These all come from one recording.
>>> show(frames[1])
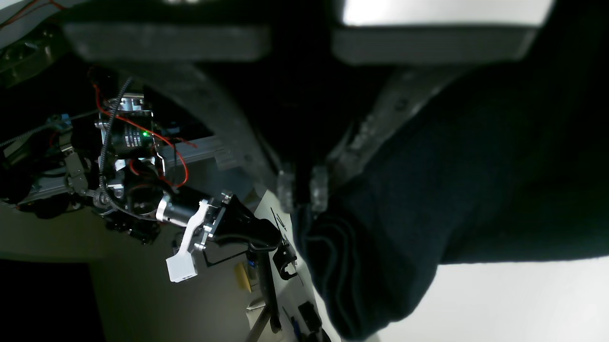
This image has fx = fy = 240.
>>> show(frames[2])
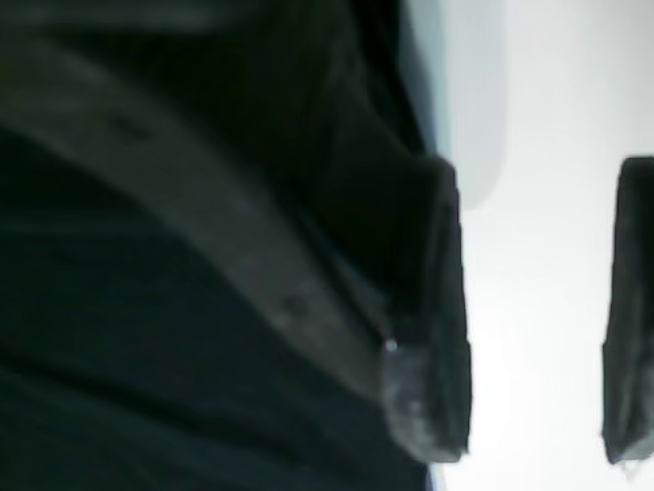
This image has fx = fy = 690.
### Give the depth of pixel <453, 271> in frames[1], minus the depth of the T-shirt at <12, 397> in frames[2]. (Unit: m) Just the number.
-0.178

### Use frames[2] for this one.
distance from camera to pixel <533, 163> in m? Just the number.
0.186

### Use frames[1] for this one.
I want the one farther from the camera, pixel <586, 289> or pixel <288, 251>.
pixel <288, 251>

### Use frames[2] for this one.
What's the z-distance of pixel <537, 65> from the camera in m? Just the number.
0.181

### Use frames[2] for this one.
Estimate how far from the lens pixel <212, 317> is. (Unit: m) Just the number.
0.285

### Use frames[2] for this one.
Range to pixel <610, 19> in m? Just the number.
0.167

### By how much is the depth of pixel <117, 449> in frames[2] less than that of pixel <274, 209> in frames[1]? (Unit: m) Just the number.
0.386

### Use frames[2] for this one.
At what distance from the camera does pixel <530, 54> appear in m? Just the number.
0.181

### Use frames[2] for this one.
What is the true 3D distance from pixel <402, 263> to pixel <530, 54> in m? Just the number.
0.118

